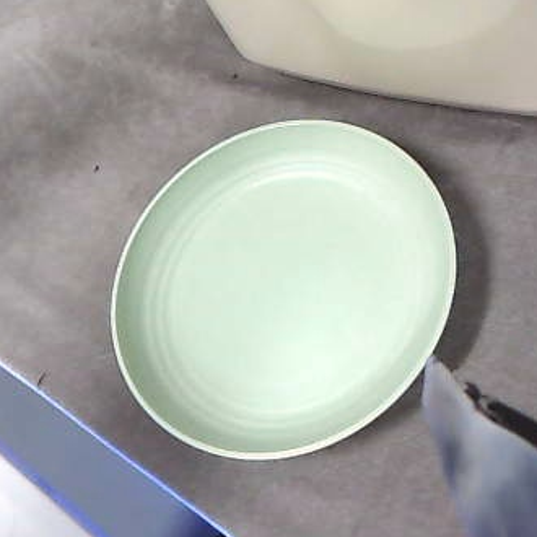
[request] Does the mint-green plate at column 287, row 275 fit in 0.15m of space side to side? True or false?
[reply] false
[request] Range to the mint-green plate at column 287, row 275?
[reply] 41.5cm
